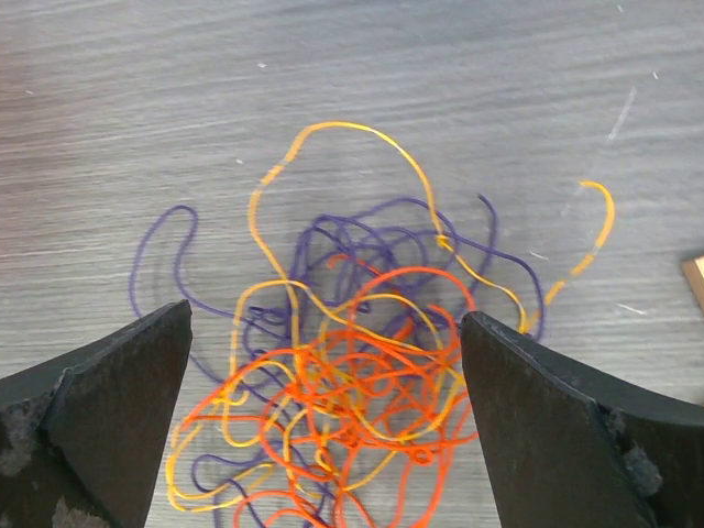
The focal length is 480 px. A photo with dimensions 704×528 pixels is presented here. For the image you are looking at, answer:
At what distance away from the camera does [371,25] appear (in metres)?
0.265

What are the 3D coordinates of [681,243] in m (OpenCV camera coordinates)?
(0.154, -0.009, 0.227)

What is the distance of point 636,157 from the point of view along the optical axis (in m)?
0.235

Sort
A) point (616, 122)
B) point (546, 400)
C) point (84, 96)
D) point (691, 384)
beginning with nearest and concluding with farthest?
point (546, 400) < point (691, 384) < point (616, 122) < point (84, 96)

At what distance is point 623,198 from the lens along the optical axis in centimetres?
23.3

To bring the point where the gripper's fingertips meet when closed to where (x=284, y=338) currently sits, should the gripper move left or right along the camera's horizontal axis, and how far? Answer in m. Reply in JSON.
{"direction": "left", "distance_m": 0.026}

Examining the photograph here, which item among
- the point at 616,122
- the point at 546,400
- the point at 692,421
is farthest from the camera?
the point at 616,122

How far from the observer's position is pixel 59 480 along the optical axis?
0.254ft

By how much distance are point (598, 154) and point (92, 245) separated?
0.278m

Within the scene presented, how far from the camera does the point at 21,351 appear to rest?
0.882 ft

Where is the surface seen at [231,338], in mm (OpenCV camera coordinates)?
(-65, 40, 252)

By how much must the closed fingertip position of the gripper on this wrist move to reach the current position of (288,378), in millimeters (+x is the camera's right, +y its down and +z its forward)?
(-24, 42, 95)

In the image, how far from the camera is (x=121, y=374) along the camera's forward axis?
0.101 metres

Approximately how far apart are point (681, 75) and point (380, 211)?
0.161 m

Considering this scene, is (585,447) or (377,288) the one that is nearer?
(585,447)

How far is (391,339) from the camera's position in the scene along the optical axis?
23.8 cm

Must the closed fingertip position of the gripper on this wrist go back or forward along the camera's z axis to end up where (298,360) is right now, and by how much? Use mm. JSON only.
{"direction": "forward", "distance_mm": 83}

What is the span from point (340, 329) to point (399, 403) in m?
0.047

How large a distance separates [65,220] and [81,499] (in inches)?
9.35

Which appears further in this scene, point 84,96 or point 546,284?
point 84,96

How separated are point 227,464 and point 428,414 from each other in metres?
0.107

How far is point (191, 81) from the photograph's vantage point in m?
0.276

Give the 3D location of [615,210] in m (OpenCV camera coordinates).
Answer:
(0.127, -0.026, 0.233)

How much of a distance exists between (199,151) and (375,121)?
102 mm

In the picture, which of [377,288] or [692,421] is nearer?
[692,421]

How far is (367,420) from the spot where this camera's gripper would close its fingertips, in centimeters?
10.7

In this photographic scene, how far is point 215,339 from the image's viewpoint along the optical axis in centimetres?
25.3
